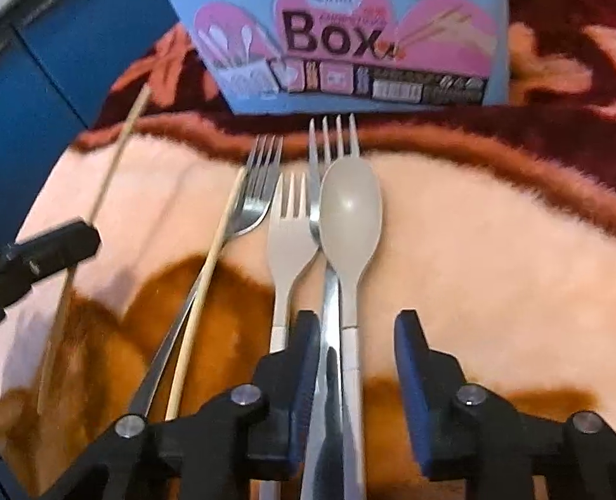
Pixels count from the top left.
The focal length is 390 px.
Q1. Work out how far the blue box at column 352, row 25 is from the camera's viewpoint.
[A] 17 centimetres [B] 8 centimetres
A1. [A] 17 centimetres

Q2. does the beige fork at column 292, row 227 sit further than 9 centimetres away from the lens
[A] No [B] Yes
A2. [B] Yes

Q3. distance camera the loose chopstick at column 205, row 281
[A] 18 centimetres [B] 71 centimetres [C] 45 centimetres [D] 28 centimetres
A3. [A] 18 centimetres

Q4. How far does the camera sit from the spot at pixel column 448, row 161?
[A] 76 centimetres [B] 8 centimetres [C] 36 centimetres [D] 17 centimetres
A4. [D] 17 centimetres

